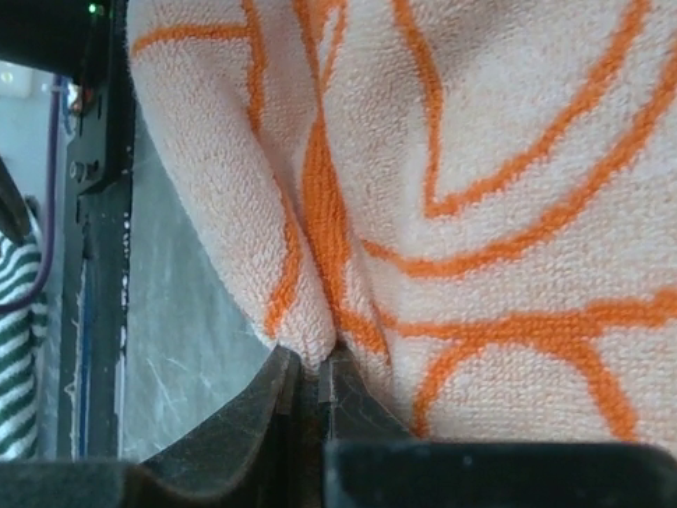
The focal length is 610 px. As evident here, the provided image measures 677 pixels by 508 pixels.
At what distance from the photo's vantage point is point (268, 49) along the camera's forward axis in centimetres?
15.2

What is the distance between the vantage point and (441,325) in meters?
0.12

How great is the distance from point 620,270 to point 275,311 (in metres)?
0.07

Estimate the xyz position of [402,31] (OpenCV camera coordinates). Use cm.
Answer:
(1.3, -4.4, 12.2)

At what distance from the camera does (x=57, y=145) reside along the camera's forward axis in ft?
1.55

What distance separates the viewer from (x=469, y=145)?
0.383 ft

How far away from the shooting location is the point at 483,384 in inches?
4.31

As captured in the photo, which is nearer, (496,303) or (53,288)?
(496,303)

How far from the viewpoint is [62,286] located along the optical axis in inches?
16.67

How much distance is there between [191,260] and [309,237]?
137 mm

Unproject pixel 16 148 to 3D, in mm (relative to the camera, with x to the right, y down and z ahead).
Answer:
(-324, -105, 612)

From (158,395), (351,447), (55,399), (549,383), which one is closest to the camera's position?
(351,447)

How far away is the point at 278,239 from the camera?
14.0cm

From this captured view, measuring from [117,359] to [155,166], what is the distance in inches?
4.32

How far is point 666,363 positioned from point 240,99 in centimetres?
11.1

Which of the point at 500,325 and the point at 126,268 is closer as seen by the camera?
the point at 500,325

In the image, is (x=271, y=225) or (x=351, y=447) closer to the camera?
(x=351, y=447)

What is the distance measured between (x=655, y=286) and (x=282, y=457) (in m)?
0.06

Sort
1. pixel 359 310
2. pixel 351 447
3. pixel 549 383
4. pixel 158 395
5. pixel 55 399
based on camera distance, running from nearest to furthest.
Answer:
1. pixel 351 447
2. pixel 549 383
3. pixel 359 310
4. pixel 158 395
5. pixel 55 399

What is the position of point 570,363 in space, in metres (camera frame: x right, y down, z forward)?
(0.038, 0.018, 0.098)

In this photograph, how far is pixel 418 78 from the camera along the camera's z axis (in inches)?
4.93

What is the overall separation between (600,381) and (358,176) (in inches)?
2.72

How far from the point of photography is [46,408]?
43.0 centimetres
